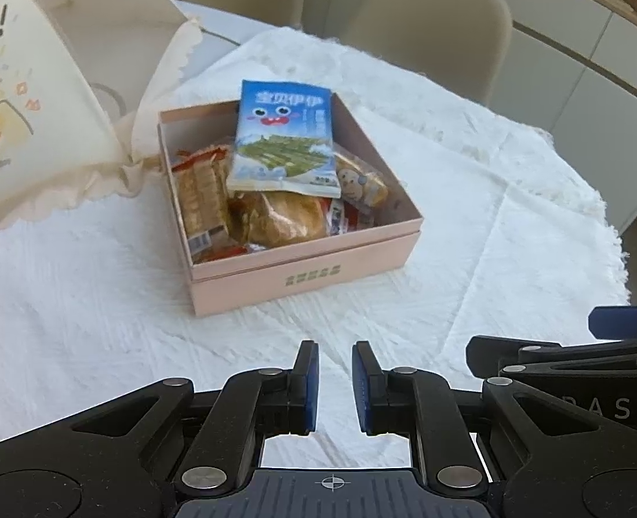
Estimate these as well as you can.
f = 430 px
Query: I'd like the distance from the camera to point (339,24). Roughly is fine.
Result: The depth is 129cm.
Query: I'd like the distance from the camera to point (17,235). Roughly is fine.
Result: The depth is 36cm.
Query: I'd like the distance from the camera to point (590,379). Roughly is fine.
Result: The depth is 10cm.
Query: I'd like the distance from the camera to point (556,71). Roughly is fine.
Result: The depth is 106cm.
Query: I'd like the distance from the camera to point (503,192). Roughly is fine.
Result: The depth is 50cm.
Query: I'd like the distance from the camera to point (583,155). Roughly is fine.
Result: The depth is 118cm.
